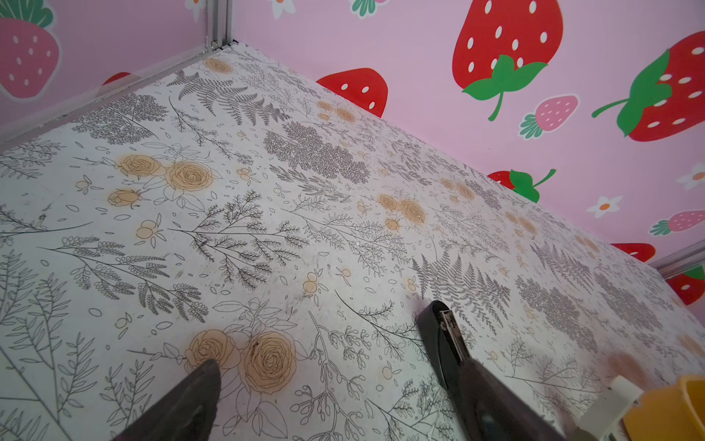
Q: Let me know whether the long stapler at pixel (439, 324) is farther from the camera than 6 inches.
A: yes
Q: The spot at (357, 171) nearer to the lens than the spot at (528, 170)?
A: yes
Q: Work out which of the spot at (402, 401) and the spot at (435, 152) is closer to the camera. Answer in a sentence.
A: The spot at (402, 401) is closer.
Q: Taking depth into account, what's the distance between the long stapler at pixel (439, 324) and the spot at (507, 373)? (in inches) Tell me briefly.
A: Best guess: 4.2 inches.
